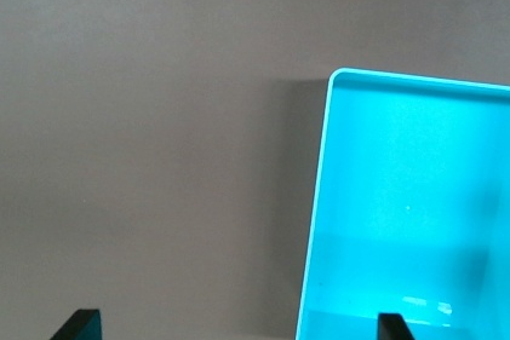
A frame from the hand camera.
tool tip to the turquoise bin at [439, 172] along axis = 0.38 m
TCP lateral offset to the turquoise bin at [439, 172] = right by 0.20 m
